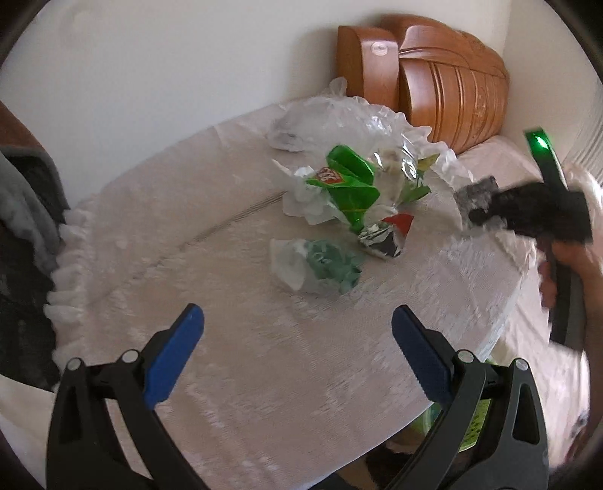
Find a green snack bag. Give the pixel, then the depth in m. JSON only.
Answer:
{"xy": [348, 181], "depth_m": 0.211}

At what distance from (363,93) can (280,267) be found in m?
0.450

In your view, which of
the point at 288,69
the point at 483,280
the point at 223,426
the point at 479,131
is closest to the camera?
the point at 223,426

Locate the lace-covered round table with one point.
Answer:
[211, 287]

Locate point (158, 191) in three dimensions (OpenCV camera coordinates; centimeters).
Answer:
(-23.1, -9.1, 33.0)

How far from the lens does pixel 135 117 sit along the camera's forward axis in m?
0.327

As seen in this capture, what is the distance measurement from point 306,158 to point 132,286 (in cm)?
31.0

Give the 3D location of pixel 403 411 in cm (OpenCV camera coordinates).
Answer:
(10.0, 15.5, 16.0)

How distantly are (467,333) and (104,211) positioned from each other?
0.586 metres

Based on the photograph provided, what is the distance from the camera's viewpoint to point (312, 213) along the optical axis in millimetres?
236

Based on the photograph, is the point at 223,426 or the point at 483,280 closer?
the point at 223,426

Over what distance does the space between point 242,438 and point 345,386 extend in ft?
0.360

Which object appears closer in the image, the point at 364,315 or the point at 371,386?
the point at 371,386

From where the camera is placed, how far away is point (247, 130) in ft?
1.337

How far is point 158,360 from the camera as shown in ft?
0.211

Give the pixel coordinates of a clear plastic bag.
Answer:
(332,121)

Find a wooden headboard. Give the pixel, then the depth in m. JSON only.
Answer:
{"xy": [452, 86], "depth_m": 0.511}

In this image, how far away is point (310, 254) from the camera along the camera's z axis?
0.201 metres

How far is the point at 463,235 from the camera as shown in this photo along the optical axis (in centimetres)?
25.5

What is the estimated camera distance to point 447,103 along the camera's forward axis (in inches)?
21.20

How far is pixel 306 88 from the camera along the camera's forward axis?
0.481 meters
